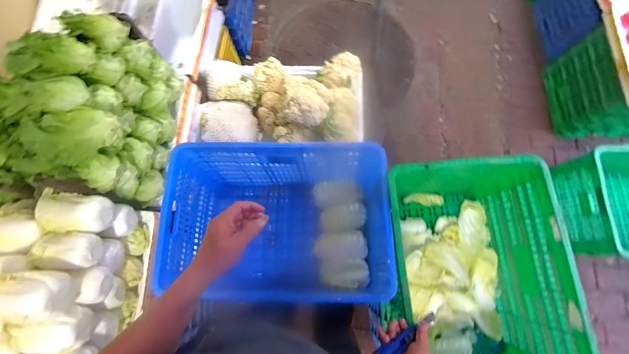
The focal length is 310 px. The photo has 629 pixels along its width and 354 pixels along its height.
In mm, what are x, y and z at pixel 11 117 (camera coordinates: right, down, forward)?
(-750, -146, 755)

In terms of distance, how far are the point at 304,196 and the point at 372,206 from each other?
272 millimetres

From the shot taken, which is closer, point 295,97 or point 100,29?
point 100,29

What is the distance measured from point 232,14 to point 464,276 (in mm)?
1429

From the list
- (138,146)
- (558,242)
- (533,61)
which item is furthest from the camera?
(533,61)

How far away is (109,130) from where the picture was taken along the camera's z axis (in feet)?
2.37

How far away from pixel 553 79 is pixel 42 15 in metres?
2.17

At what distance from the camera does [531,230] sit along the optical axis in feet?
2.72

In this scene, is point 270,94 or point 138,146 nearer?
point 138,146

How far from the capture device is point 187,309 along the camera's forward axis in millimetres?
464

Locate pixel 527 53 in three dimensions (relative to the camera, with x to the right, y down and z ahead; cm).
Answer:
(108.3, -62.7, 155.0)

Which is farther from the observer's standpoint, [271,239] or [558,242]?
[271,239]

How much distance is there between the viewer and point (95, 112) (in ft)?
2.37

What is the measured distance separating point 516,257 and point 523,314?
0.17 meters

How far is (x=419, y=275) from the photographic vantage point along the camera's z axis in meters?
1.00

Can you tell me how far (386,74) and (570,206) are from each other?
105.9 centimetres

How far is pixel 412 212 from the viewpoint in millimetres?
1094

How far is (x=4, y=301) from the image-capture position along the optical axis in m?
0.59

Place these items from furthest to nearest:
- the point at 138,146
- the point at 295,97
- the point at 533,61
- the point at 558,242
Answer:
the point at 533,61 → the point at 295,97 → the point at 138,146 → the point at 558,242

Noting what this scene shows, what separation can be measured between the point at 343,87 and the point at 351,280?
0.70 metres

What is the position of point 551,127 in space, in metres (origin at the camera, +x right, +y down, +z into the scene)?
(1.199, -0.249, 1.545)

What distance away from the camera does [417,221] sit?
43.09 inches

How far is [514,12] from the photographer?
5.262ft
